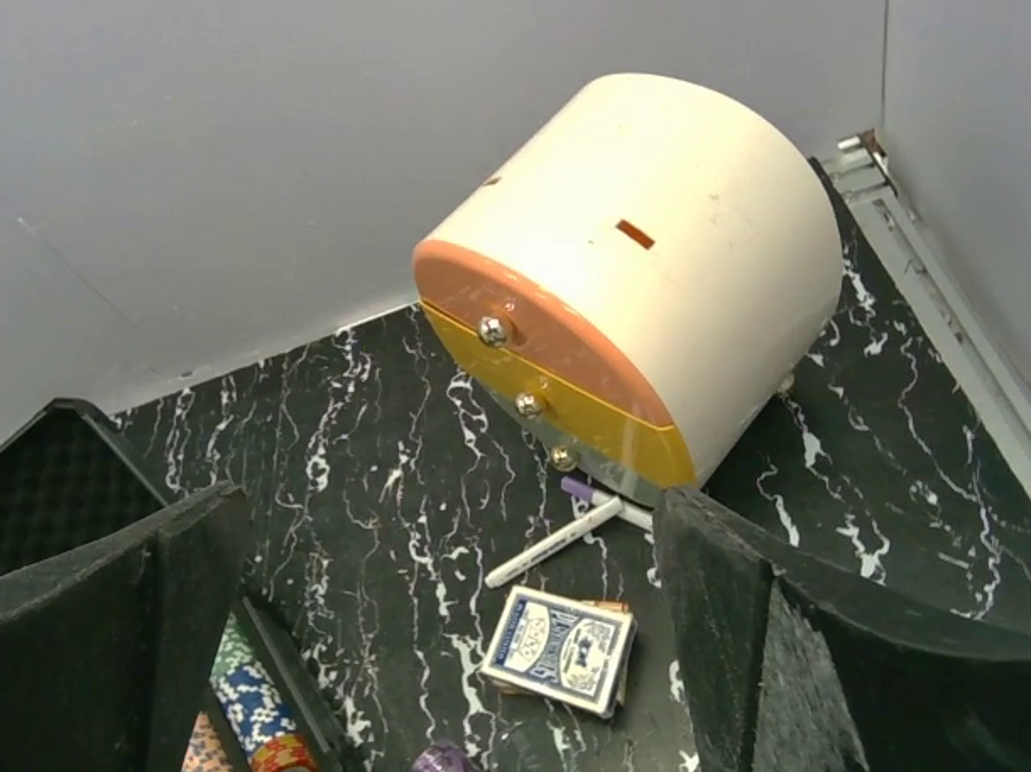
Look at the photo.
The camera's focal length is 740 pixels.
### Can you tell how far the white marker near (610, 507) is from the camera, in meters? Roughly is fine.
0.56

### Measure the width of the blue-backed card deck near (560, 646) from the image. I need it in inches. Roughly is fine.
4

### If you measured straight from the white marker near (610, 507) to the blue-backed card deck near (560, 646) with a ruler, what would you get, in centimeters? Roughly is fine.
12

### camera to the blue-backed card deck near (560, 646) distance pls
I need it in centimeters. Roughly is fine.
49

